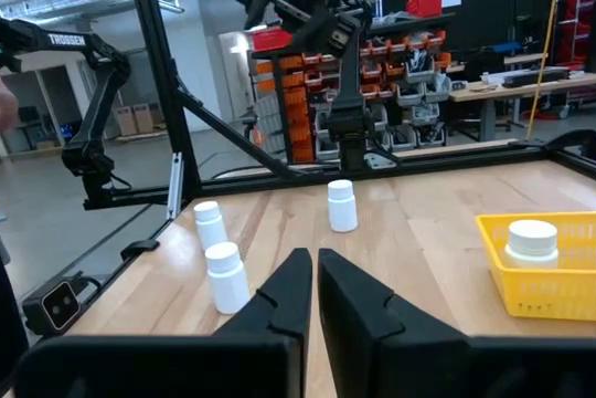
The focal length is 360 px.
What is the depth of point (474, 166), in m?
0.70
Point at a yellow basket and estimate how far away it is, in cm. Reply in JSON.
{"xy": [573, 292], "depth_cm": 29.5}
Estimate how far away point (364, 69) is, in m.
2.21
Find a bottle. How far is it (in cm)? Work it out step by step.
Position in the image: (229, 292)
Edges: (210, 282), (245, 274)
Span in the image = sqrt((245 - 210)^2 + (282 - 274)^2) = 36 px
True span: about 3.9 cm
Distance = focal length * true span / span in the image = 360 * 3.9 / 36 = 39.0 cm
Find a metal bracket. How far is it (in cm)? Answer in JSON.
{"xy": [178, 164], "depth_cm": 76.2}
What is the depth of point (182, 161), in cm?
77.1
